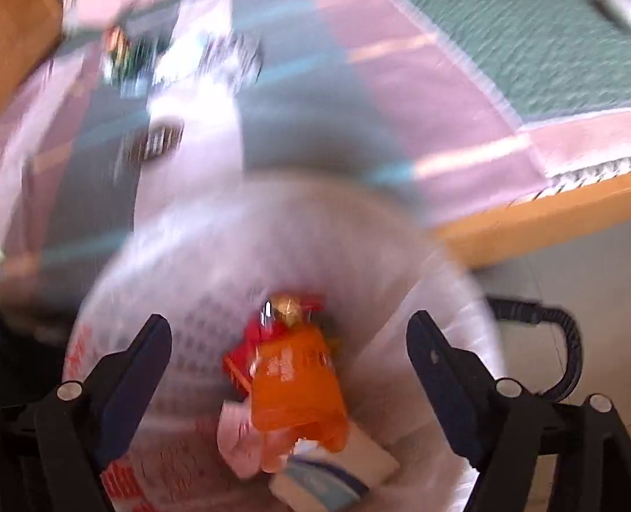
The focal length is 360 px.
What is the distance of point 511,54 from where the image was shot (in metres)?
0.362

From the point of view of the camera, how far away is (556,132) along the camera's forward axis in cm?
30.2

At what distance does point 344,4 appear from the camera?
1.566ft

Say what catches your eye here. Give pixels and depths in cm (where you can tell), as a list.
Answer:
- black cable (574,344)
- orange bread wrapper (298,387): 23.4 cm
- white-lined trash bin (446,287): 17.0 cm

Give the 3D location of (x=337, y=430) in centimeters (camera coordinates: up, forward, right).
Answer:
(-12.2, 22.6, 1.7)

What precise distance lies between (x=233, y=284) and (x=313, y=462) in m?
0.168

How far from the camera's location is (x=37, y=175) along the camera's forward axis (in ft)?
1.428

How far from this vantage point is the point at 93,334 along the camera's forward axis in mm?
230

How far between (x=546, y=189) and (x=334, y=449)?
291 millimetres

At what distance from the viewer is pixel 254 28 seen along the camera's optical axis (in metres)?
0.491

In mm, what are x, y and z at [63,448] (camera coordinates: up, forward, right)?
(-41, 51, -50)

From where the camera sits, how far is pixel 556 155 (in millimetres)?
293

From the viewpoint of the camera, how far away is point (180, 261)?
0.261 meters

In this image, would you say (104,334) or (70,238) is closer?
(104,334)

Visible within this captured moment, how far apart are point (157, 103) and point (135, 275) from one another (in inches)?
12.50

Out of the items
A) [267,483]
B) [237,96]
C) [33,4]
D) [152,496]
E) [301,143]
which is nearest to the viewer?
[152,496]

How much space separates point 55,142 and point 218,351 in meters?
0.470

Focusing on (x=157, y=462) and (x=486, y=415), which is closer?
(x=486, y=415)
